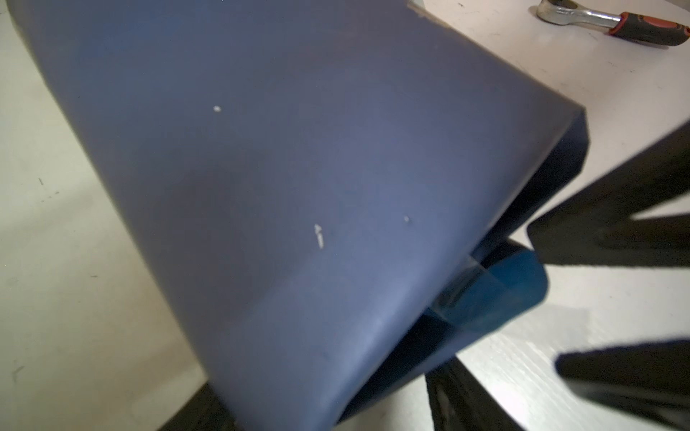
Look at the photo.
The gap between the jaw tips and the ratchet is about 407 mm.
